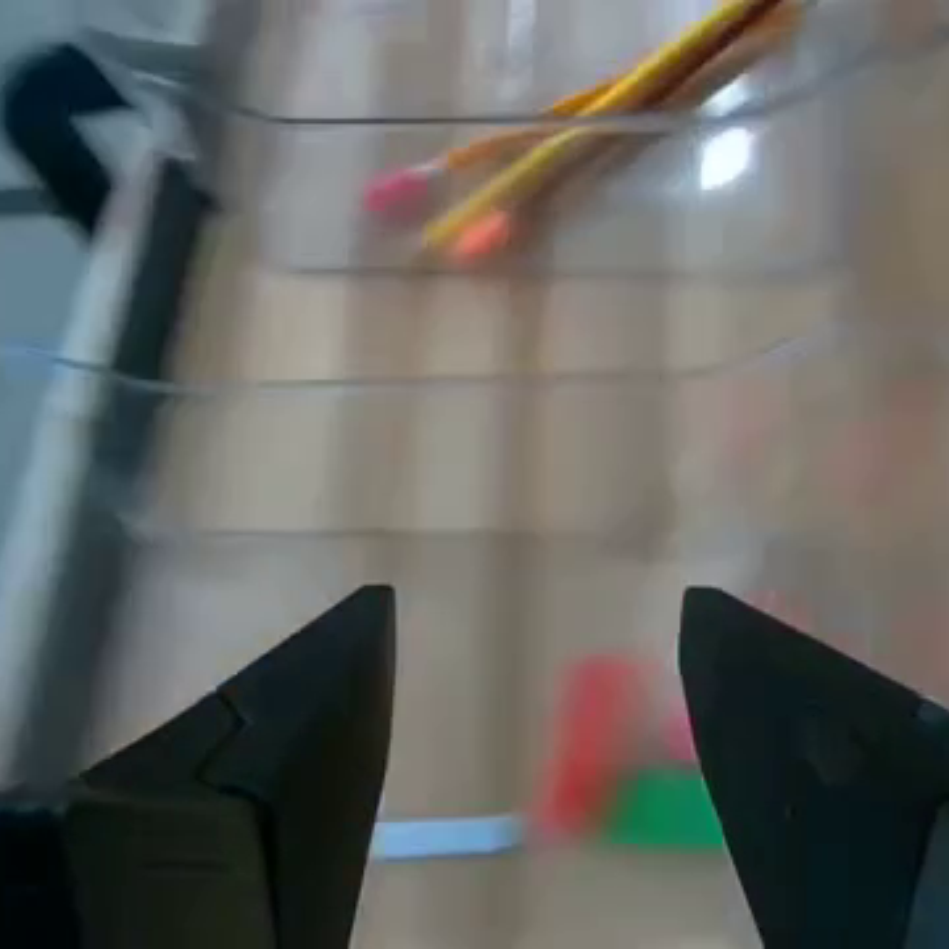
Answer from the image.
The width across the red eraser near (602, 689) works out to 1.9 centimeters.
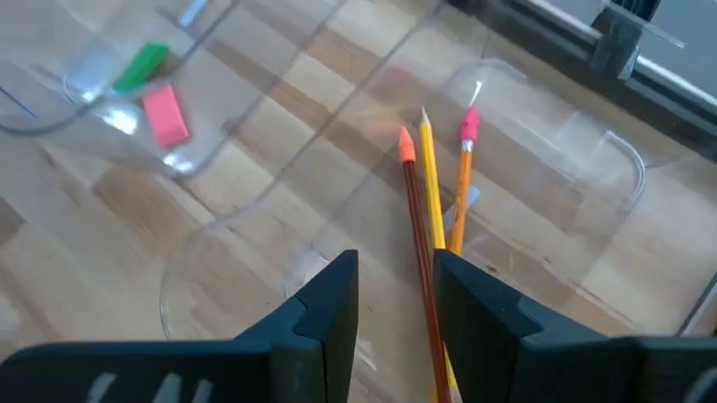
The width across the pink eraser near (163, 111) works out to 2.3 centimeters.
